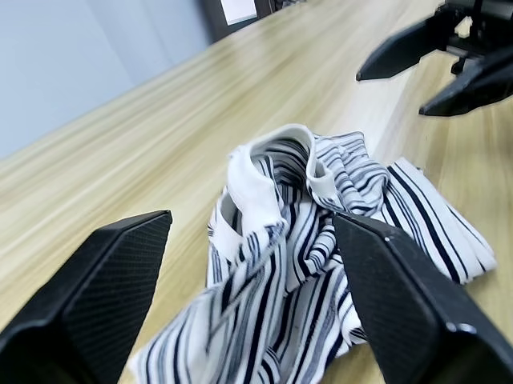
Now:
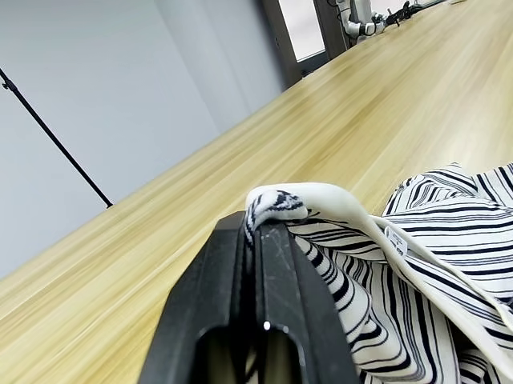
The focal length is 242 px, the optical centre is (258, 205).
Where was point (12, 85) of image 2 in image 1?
out of view
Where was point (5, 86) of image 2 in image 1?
out of view
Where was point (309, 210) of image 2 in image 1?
moved
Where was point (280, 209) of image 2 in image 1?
moved
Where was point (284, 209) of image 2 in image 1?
moved
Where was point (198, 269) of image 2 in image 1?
on the gripper
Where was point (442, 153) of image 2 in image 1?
[322, 115]
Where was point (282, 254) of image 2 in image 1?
moved
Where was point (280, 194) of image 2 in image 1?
moved
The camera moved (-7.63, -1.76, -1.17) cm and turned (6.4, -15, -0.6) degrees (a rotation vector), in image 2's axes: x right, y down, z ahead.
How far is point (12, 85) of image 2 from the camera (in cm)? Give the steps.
Match in image 1: out of view, so can't triangulate
Estimated depth ≈ 72.0 cm
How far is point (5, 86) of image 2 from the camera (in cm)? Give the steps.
Match in image 1: out of view, so can't triangulate
Estimated depth ≈ 70.8 cm
